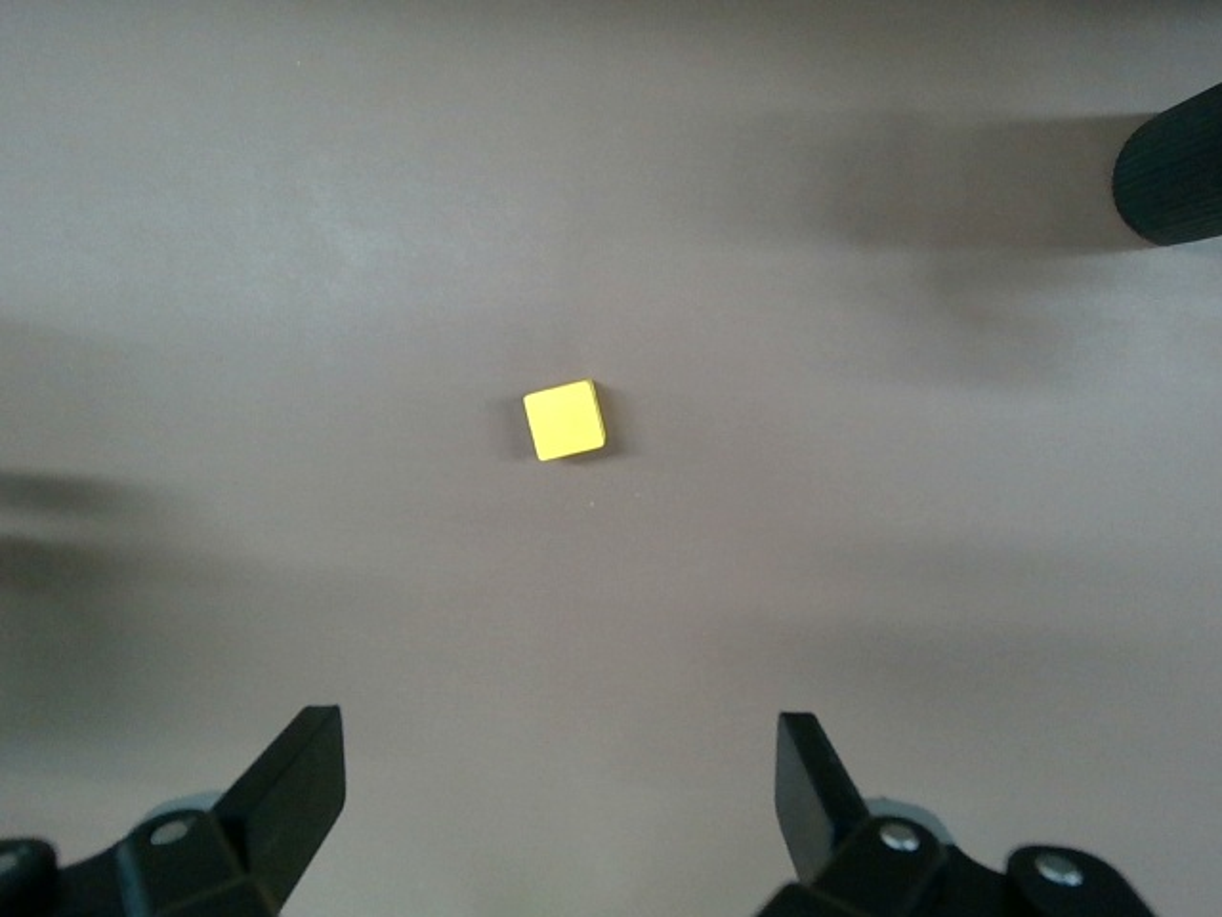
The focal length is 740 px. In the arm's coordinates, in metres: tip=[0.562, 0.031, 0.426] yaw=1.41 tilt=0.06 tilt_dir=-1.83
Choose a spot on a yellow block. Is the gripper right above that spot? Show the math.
Yellow block: pixel (562, 415)
Spot straight below the gripper: (629, 477)
Offset right in the picture ≈ -0.047 m
Offset up in the picture ≈ 0.052 m
Picture right, in the arm's axes = (cos(yaw), sin(yaw)) = (cos(1.41), sin(1.41)) = (0.160, 0.987)
Picture up, in the arm's axes = (-sin(yaw), cos(yaw)) = (-0.987, 0.160)
Move = offset right × picture right + offset up × picture up = -0.047 × (0.160, 0.987) + 0.052 × (-0.987, 0.160) = (-0.059, -0.038) m
New position = tip + move = (0.562, 0.031) + (-0.059, -0.038) = (0.503, -0.007) m
Distance to move = √((-0.059)² + (-0.038)²) = 0.070 m
Lined up (within 0.02 m)? 0.070 ≥ 0.02, so no
